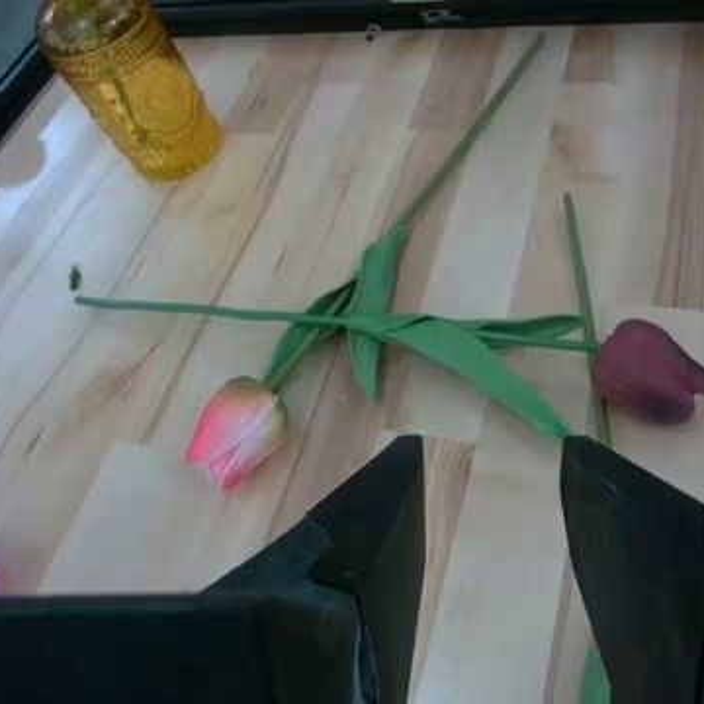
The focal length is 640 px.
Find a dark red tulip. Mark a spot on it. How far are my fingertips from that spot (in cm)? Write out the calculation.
Where the fingertips would meet: pixel (493, 469), depth: about 11.0 cm
Dark red tulip: pixel (652, 368), depth: about 24.3 cm
Ahead = object depth - fingertip depth = 24.3 - 11.0 = 13.3 cm
Right of the fingertips: about 7.3 cm
Down from the fingertips: about -1.5 cm
Distance = sqrt(ahead^2 + right^2 + down^2) = sqrt(13.3^2 + 7.3^2 + (-1.5)^2) = 15.2 cm
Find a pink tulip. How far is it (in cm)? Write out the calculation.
Position in the image: (237, 431)
Edges: (206, 472), (268, 390)
Size in the image = sqrt((268 - 206)^2 + (472 - 390)^2) = 103 px
Real size: about 4.2 cm
Depth = focal length * real size / size in the image = 640 * 4.2 / 103 = 26.1 cm
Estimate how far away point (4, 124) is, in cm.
46.7
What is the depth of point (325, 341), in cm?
31.4
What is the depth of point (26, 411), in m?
0.33
